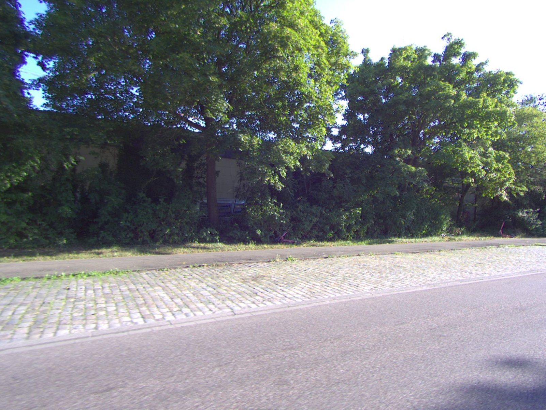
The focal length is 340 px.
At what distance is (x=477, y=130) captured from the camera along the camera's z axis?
71.3 ft

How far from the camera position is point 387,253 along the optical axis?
12.6m

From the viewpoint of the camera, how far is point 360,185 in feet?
60.4

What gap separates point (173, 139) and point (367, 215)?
10861mm

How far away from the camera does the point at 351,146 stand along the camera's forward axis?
882 inches

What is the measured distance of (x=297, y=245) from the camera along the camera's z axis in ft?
46.7

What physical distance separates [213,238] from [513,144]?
24.2 metres

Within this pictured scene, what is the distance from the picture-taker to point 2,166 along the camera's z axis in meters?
10.7

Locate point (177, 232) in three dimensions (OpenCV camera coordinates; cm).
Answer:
(-394, 109, 1377)

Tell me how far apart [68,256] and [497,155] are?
23.9 metres

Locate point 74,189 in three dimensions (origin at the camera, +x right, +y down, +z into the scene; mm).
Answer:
(-9600, -704, 16158)

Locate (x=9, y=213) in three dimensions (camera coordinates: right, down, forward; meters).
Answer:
(-8.94, 0.27, 11.29)

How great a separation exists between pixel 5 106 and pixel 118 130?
6.34m

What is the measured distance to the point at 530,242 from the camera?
766 inches

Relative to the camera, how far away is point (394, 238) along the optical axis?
18.0 metres

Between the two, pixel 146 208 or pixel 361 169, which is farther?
pixel 361 169

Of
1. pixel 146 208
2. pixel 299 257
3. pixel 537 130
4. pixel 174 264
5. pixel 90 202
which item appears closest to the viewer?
pixel 174 264

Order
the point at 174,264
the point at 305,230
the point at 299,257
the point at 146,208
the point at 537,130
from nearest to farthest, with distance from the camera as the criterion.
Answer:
the point at 174,264, the point at 299,257, the point at 146,208, the point at 305,230, the point at 537,130

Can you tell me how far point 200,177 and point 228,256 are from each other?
9.67 m

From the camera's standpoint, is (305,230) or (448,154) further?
(448,154)

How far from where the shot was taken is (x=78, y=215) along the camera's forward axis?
1352 cm

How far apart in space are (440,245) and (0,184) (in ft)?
57.7

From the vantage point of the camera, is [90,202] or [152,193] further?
[152,193]
